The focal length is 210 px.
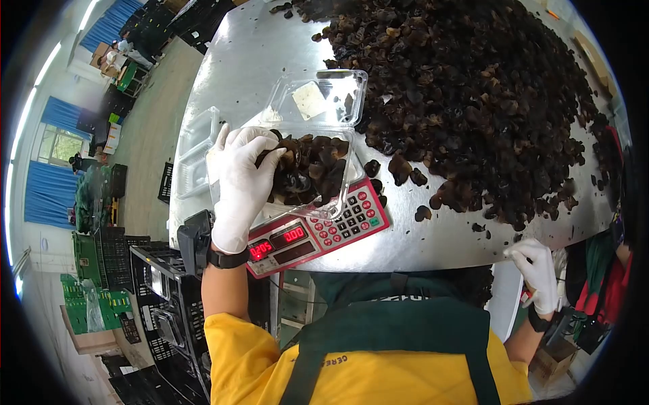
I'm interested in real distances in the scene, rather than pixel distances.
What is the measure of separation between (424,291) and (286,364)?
0.25 metres

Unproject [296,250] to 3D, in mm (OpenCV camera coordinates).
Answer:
(-46, 98, 382)

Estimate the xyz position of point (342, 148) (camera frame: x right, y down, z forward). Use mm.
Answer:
(31, -72, 296)

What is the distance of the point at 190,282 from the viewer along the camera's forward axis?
38.4 centimetres

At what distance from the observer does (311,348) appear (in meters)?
0.20

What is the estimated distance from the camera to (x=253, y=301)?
2.119 ft

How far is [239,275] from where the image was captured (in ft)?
0.93

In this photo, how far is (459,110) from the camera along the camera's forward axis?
31.9 cm

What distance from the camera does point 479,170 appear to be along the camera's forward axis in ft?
1.00

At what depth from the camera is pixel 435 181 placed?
0.37 meters

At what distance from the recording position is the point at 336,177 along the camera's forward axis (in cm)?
27.1

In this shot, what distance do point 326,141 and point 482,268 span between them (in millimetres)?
1253

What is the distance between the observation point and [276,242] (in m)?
0.38

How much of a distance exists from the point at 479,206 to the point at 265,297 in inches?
28.79

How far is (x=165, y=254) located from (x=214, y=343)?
48.8cm

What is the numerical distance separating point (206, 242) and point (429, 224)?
1.254ft

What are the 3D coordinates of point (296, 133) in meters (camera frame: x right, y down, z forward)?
(-0.043, -0.111, 0.345)
